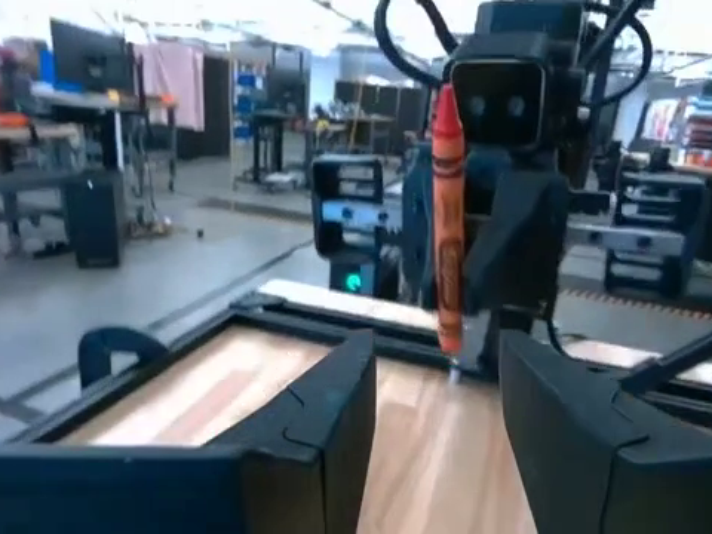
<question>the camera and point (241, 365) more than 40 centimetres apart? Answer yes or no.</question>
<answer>Yes</answer>
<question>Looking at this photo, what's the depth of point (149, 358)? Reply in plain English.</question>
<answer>Point (149, 358) is at a depth of 54.1 centimetres.</answer>
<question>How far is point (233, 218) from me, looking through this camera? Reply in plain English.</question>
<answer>The estimated depth of point (233, 218) from the camera is 484.8 centimetres.</answer>
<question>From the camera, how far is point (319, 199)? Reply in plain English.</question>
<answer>Seen from the camera, point (319, 199) lies at a depth of 25.6 centimetres.</answer>
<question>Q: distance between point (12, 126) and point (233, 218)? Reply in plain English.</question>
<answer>The real-world distance between point (12, 126) and point (233, 218) is approximately 197.4 centimetres.</answer>
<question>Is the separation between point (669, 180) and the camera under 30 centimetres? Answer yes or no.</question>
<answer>Yes</answer>
